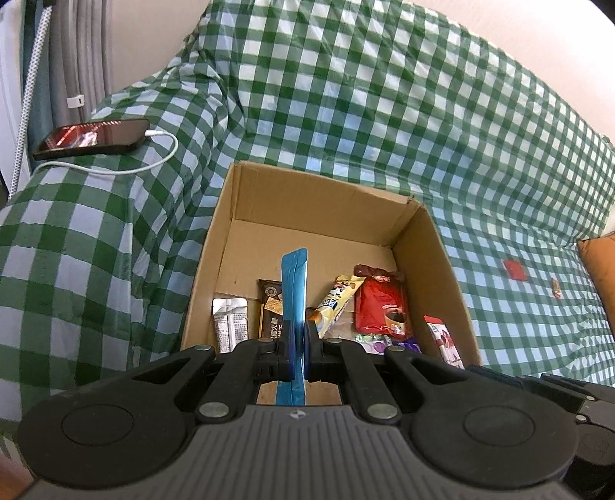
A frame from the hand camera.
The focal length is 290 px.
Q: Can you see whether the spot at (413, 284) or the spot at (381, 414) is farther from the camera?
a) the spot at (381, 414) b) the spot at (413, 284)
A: b
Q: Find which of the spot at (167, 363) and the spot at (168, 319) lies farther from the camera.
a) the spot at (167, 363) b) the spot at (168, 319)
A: b
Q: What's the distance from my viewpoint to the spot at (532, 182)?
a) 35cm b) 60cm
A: b
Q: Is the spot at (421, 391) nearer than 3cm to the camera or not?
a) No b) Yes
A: a
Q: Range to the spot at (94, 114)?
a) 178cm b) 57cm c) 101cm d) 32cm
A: d
